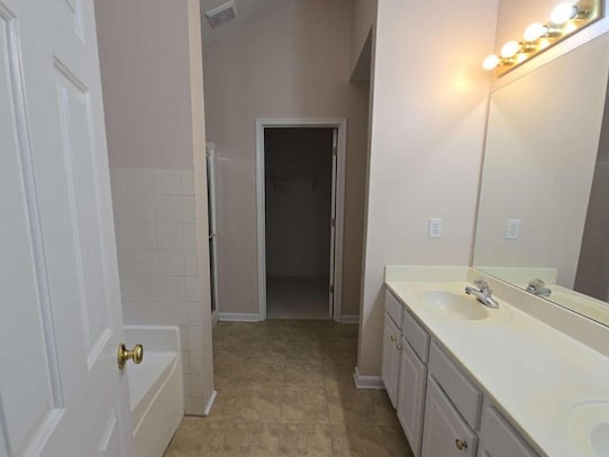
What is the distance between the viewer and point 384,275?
2036mm

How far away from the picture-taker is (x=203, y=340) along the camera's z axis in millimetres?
1830

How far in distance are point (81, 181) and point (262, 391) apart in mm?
1943

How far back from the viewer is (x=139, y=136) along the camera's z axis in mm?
1657

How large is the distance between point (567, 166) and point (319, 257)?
148 inches

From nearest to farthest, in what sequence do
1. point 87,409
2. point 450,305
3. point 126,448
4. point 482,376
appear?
point 87,409 → point 126,448 → point 482,376 → point 450,305

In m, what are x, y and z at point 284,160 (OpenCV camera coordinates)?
(-0.33, -1.07, 4.70)

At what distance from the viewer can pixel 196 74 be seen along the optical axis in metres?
1.71

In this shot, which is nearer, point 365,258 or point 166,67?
point 166,67

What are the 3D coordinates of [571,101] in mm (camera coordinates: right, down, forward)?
(1180, -561, 1411)

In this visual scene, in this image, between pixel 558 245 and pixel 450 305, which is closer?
pixel 558 245

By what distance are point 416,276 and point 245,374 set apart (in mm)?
1479

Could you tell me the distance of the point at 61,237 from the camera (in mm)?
519

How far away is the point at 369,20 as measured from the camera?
6.93ft

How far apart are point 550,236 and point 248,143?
96.4 inches

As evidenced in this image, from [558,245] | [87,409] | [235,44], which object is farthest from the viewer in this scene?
[235,44]

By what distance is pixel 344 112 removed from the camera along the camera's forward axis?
296 centimetres

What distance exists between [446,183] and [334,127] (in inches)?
55.4

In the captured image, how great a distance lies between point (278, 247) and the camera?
492 centimetres

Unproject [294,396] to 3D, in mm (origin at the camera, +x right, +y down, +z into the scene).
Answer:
(-74, 1181, 2027)

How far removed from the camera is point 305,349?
2640 millimetres

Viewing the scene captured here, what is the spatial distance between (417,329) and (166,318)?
144 cm

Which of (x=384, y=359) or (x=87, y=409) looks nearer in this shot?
(x=87, y=409)
